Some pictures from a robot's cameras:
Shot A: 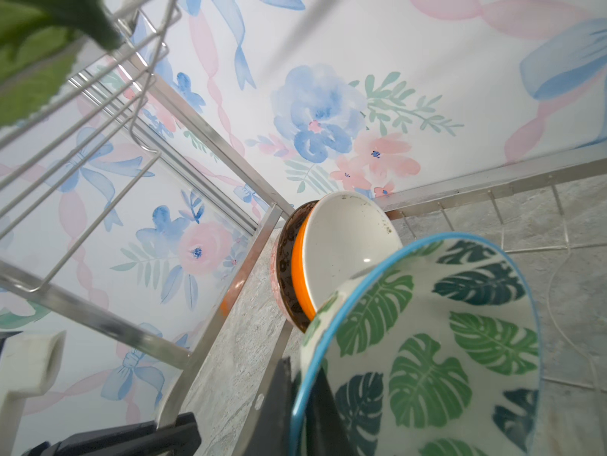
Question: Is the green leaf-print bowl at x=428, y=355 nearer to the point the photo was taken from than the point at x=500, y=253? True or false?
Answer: false

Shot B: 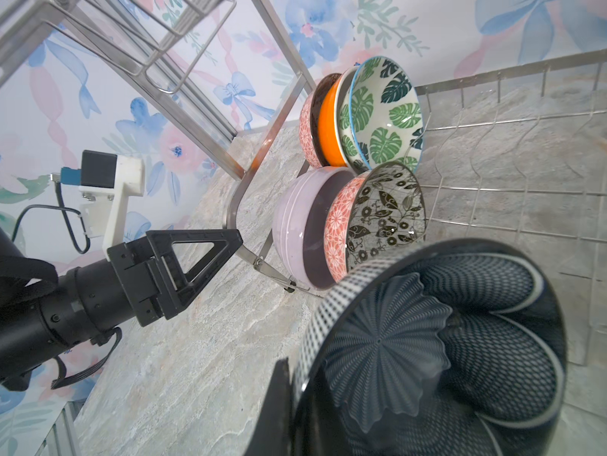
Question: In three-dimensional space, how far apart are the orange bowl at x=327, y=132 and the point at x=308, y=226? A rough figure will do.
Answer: around 11 cm

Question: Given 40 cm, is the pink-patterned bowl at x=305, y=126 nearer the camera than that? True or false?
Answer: true

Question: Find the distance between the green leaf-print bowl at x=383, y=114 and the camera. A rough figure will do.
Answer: around 32 cm

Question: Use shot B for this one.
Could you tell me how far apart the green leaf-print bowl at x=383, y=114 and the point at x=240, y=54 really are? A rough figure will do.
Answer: around 37 cm

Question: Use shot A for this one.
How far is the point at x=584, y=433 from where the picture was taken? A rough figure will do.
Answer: around 15 cm

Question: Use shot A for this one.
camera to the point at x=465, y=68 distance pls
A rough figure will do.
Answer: around 26 cm

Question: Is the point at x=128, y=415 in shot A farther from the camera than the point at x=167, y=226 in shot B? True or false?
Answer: false

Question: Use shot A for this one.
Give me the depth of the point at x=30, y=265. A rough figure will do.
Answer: around 45 cm

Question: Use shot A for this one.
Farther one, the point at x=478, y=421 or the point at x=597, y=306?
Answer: the point at x=597, y=306

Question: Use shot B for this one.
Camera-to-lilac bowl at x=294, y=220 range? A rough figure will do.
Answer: around 21 cm

